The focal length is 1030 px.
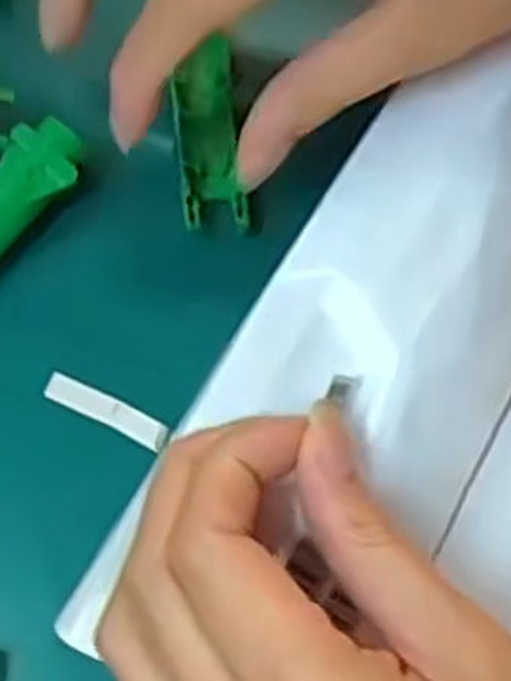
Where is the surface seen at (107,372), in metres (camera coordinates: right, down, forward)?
(-0.043, 0.009, 0.297)

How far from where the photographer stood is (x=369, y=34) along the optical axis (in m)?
0.246

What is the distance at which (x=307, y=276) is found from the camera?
274mm

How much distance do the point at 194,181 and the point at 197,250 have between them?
2.1 centimetres

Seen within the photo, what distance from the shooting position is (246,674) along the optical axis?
21.4 centimetres

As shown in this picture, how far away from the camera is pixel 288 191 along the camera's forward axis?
0.304 metres

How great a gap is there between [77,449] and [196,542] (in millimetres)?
83

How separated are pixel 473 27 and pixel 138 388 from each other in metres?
0.134

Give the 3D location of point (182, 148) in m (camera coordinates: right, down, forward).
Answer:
(-0.022, -0.058, 0.305)

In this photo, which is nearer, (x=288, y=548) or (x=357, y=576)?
(x=357, y=576)

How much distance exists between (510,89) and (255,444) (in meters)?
0.114

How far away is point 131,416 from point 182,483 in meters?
0.052

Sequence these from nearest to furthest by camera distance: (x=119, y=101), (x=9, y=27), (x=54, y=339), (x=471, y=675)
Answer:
(x=471, y=675), (x=119, y=101), (x=54, y=339), (x=9, y=27)

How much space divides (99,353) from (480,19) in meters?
0.139

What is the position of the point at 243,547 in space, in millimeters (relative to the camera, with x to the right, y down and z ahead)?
(-3, 43, 225)

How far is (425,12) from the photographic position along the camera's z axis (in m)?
0.240

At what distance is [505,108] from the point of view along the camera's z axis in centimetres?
26.7

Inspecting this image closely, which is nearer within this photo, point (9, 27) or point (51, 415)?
point (51, 415)

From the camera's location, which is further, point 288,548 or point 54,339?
point 54,339

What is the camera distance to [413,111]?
26.9cm

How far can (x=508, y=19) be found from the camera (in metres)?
0.241

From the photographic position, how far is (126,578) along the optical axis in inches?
9.33

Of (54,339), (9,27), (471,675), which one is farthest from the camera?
(9,27)
